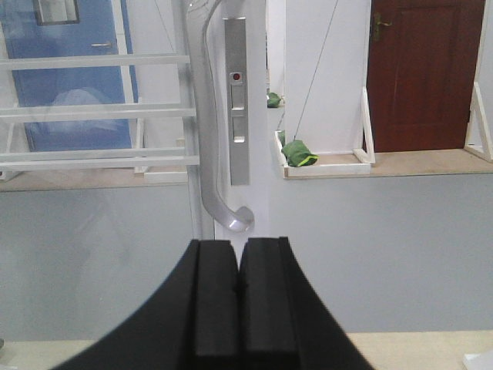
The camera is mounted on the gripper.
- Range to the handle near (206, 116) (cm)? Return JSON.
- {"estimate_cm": 43.9}
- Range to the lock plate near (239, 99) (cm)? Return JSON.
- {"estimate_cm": 48.8}
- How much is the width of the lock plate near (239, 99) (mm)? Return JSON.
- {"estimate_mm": 24}
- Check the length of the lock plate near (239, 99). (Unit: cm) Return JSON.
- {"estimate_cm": 21.4}
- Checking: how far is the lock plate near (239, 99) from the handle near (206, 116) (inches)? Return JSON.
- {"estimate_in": 2.7}
